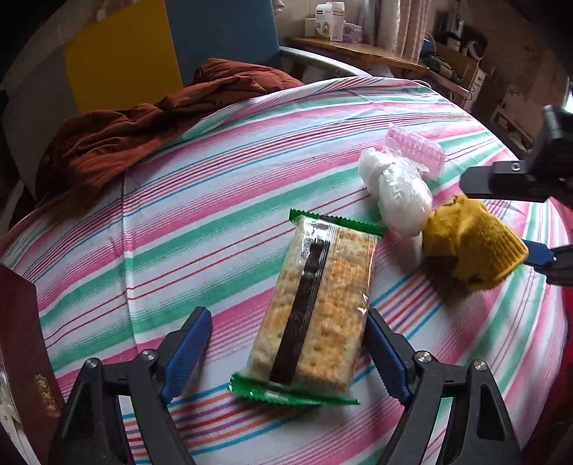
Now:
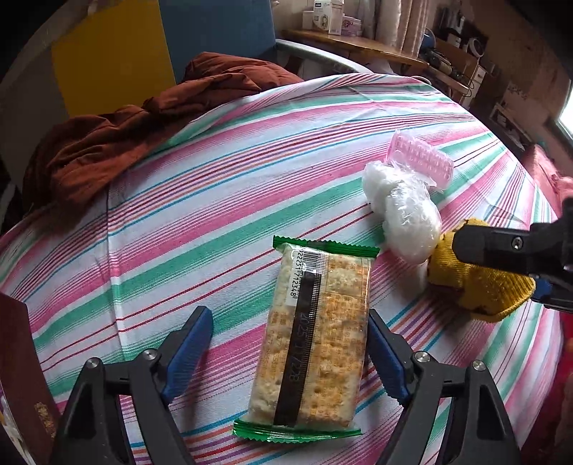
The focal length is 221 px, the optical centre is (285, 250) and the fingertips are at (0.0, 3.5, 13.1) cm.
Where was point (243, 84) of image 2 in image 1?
[250, 86]
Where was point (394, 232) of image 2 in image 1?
[387, 208]
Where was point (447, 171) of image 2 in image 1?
[440, 159]
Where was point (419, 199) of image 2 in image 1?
[410, 178]
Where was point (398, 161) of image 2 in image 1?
[390, 147]
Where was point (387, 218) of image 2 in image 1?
[381, 196]
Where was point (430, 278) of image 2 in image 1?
[425, 251]
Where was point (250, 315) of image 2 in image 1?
[256, 281]
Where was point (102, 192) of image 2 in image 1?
[118, 180]
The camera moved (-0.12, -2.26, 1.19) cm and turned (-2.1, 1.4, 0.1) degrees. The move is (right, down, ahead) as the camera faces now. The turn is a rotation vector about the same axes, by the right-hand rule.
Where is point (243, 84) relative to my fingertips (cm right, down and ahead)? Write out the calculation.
In image 1: (250, 86)
Lens distortion: too large to triangulate
Estimated depth ~ 20.2 cm
Right of the camera ~ -4.9 cm
Down from the camera ~ -19.7 cm
From the fingertips = (right, down, depth) - fingertips = (-4.9, -19.7, 20.2) - (0.0, 3.5, 13.1) = (-4.9, -23.2, 7.1) cm
Would closing now pinch that exact spot? no
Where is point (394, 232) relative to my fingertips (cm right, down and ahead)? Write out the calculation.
In image 1: (387, 208)
Lens distortion: too large to triangulate
Estimated depth ~ 11.8 cm
Right of the camera ~ 6.4 cm
Down from the camera ~ -1.1 cm
From the fingertips = (right, down, depth) - fingertips = (6.4, -1.1, 11.8) - (0.0, 3.5, 13.1) = (6.4, -4.6, -1.3) cm
Would closing now pinch that exact spot? no
